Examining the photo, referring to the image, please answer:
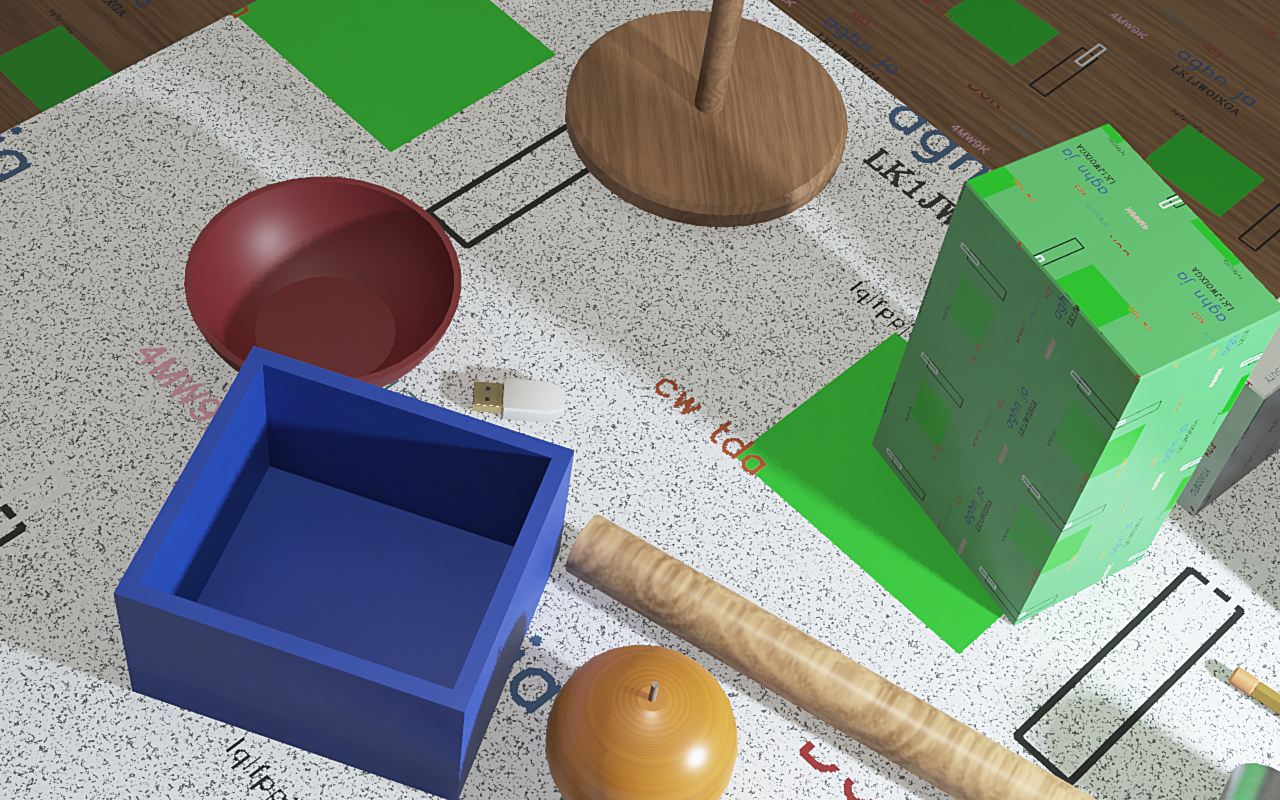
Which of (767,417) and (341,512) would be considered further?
(767,417)

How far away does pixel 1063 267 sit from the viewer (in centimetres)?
67.2

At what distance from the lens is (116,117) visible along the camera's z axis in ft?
2.884

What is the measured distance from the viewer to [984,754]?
27.95 inches

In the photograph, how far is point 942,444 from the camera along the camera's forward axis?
2.521ft

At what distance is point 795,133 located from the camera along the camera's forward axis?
900 mm

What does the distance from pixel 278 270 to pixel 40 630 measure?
0.601 ft

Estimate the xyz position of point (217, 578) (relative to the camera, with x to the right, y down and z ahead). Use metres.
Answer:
(-0.157, 0.066, 0.744)

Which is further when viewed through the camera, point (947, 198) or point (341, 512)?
point (947, 198)

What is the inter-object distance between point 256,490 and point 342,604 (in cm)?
6.1

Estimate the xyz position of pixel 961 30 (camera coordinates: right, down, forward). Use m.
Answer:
(0.355, -0.408, 2.213)

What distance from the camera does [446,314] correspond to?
78.6 centimetres

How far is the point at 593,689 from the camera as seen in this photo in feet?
2.209

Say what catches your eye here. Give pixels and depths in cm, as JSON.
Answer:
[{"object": "box", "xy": [1068, 368], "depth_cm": 67.8}, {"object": "USB stick", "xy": [520, 399], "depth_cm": 80.2}]

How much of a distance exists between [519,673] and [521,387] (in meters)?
0.126

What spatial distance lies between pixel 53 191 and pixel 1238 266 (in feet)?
1.591

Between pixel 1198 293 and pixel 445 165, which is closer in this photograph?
pixel 1198 293

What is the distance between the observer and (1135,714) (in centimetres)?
75.6
